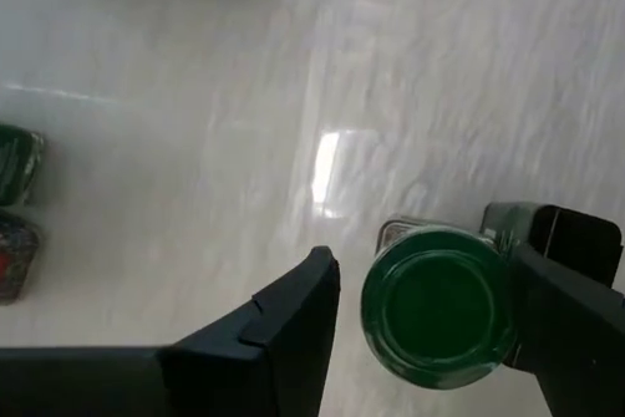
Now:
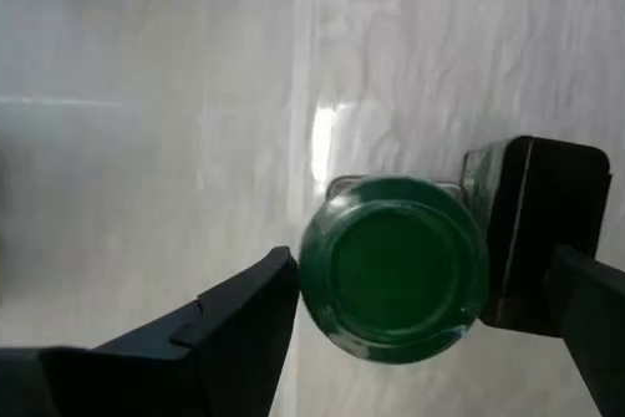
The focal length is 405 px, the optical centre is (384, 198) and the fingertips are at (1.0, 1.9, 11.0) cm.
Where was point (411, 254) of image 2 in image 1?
[458, 298]
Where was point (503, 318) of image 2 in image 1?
[518, 360]
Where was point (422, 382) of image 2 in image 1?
[427, 413]
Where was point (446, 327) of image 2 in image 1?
[480, 363]
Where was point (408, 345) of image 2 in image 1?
[448, 373]
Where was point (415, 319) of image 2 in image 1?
[456, 352]
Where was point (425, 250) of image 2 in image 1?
[469, 296]
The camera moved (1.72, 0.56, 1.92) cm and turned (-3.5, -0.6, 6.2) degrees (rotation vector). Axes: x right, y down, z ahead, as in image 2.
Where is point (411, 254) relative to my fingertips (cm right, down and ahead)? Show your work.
Same point in image 1: (458, 298)
Lens distortion: small
With the camera's turn undone = (458, 298) rotated by (3.5, 0.6, -6.2) degrees = (470, 264)
Parallax in x = 470 - 411 = 59 px
Pixels from centre = 470 - 384 = 86 px
Depth = (focal length × move right - pixels from centre × move ahead) / parallax = (405 × 1.72 - 86 × 1.92) / 59 = (696.6 - 165.12) / 59 = 531.48 / 59 = 9.0 cm
Right of the camera = (x - centre x) × depth / focal length = (411 - 384) × 9.0 / 405 = 0.6 cm
Down from the camera = (y - centre y) × depth / focal length = (254 - 198) × 9.0 / 405 = 1.2 cm
Offset = (right, down, depth) - fingertips = (0.6, 1.2, 9.0) - (1.0, 1.9, 11.0) = (-0.4, -0.7, -2.0) cm
If I closed now, would that point be between the fingertips? maybe
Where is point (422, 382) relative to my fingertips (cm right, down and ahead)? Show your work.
Same point in image 1: (427, 413)
Lens distortion: small
With the camera's turn undone = (427, 413) rotated by (3.5, 0.6, -6.2) degrees = (451, 377)
Parallax in x = 451 - 422 = 29 px
Pixels from centre = 451 - 384 = 67 px
Depth = (focal length × move right - pixels from centre × move ahead) / parallax = (405 × 1.72 - 67 × 1.92) / 29 = (696.6 - 128.64) / 29 = 567.96 / 29 = 19.6 cm
Right of the camera = (x - centre x) × depth / focal length = (422 - 384) × 19.6 / 405 = 1.8 cm
Down from the camera = (y - centre y) × depth / focal length = (382 - 198) × 19.6 / 405 = 8.9 cm
Offset = (right, down, depth) - fingertips = (1.8, 8.9, 19.6) - (1.0, 1.9, 11.0) = (0.8, 7.0, 8.6) cm
If I closed now, would that point be between the fingertips? no
